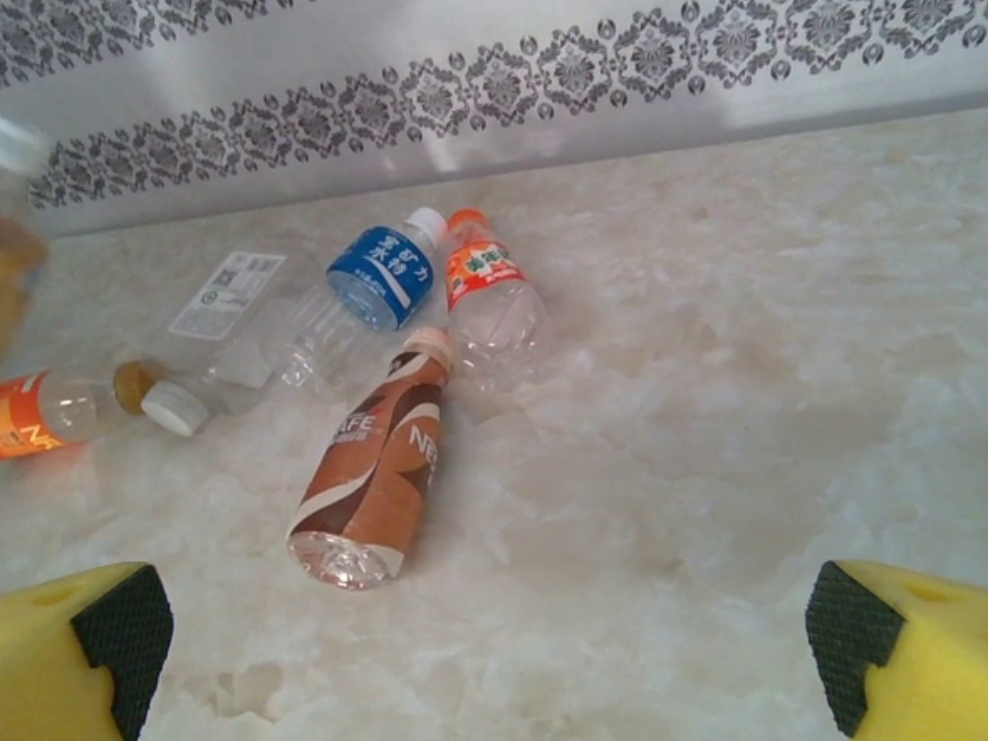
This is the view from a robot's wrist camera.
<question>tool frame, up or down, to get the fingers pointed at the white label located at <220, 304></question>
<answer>Shift down.</answer>
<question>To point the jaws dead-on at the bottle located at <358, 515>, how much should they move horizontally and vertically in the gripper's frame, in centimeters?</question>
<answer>The gripper should go 6.0 centimeters to the left and 13.5 centimeters down.</answer>
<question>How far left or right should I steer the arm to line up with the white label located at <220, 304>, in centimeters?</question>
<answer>My estimate is 19.2 centimeters to the left.</answer>
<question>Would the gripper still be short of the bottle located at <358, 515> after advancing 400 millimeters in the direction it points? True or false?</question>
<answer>False.</answer>
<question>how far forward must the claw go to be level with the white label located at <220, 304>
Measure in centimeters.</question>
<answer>About 37.6 centimeters, forward only.</answer>
